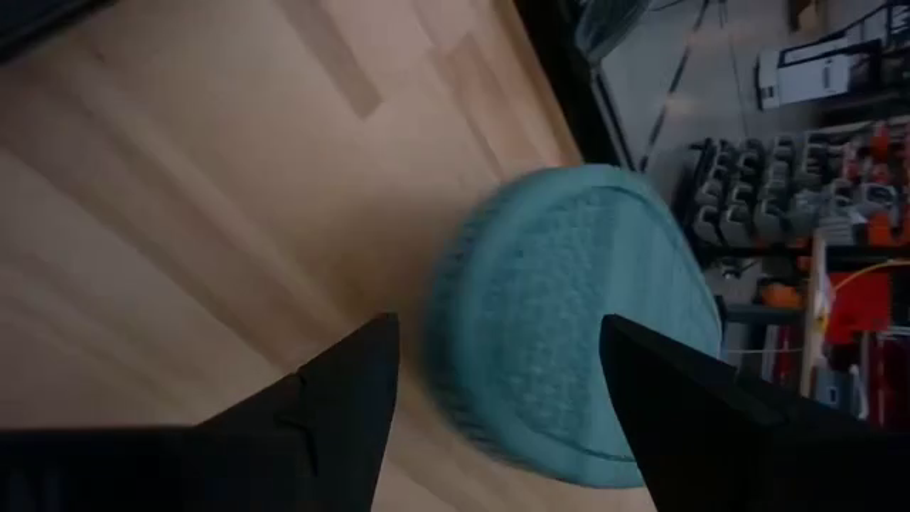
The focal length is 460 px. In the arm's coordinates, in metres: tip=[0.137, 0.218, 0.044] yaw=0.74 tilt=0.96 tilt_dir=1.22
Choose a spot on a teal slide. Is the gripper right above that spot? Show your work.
Teal slide: at (570, 320)
Where the gripper would land: (495, 340)
Gap right in the picture: about 0.027 m
Gap up in the picture: about 0.003 m
Picture right, in the arm's axes = (cos(yaw), sin(yaw)) = (cos(0.74), sin(0.74)) = (0.738, 0.674)
Picture up, in the arm's axes = (-sin(yaw), cos(yaw)) = (-0.674, 0.738)
Move = gap right * picture right + gap up * picture up = 0.027 * (0.738, 0.674) + 0.003 * (-0.674, 0.738) = (0.018, 0.020) m
Goal = tip + move = (0.137, 0.218) + (0.018, 0.020) = (0.155, 0.238) m
Distance to move = sqrt(0.018^2 + 0.020^2) = 0.027 m
Lined up (within 0.02 m)? 0.027 >= 0.02, so no
